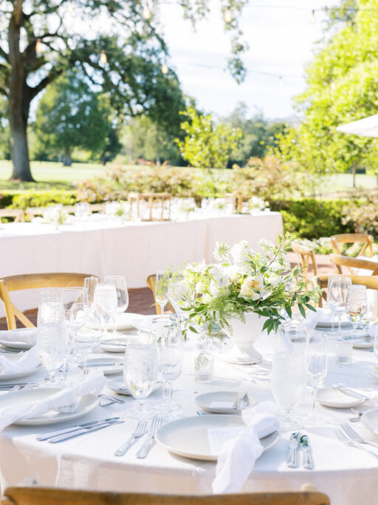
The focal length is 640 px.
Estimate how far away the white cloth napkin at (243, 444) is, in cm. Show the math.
Edges: (272, 401), (215, 493)
Physical span across the view: about 26.2 cm
Span in the image = sqrt((272 - 215)^2 + (493 - 401)^2) = 108 px
Distance from the camera = focal length * physical span / span in the image = 640 * 26.2 / 108 = 155.3 cm
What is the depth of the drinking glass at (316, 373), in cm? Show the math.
Edges: (314, 330), (314, 416)
Physical span across the view: about 24.7 cm
Span in the image = 416 - 330 = 86 px
Distance from the camera = focal length * physical span / span in the image = 640 * 24.7 / 86 = 183.8 cm
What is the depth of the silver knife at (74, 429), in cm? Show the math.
Edges: (40, 441), (122, 418)
Physical span across the view: about 23.6 cm
Span in the image = sqrt((122 - 40)^2 + (441 - 418)^2) = 85 px
Distance from the camera = focal length * physical span / span in the image = 640 * 23.6 / 85 = 177.7 cm
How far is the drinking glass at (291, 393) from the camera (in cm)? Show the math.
Edges: (288, 347), (288, 430)
Physical span across the view: about 22.2 cm
Span in the image = 430 - 347 = 83 px
Distance from the camera = focal length * physical span / span in the image = 640 * 22.2 / 83 = 171.2 cm
